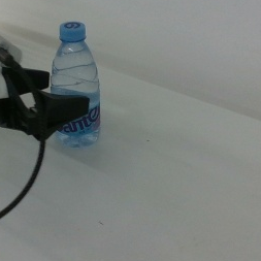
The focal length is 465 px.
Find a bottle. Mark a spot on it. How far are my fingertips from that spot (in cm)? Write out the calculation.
Where the fingertips would meet: pixel (92, 249), depth ~ 11.9 cm
Bottle: pixel (76, 89), depth ~ 58.4 cm
Ahead = object depth - fingertip depth = 58.4 - 11.9 = 46.5 cm
Right of the fingertips ~ 0.9 cm
Down from the fingertips ~ -7.5 cm
Distance = sqrt(ahead**2 + right**2 + down**2) = sqrt(46.5**2 + 0.9**2 + (-7.5)**2) = 47.1 cm
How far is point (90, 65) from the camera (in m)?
0.578
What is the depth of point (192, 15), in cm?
73.1
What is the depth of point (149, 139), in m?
0.647
